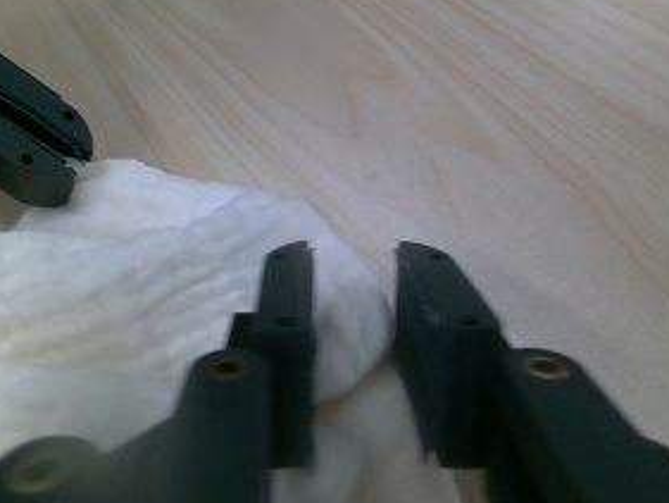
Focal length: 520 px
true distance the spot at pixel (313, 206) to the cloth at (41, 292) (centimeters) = 6.6
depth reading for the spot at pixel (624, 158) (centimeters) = 12.5
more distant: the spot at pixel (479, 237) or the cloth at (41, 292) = spot at pixel (479, 237)
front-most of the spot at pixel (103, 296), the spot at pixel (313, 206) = spot at pixel (103, 296)
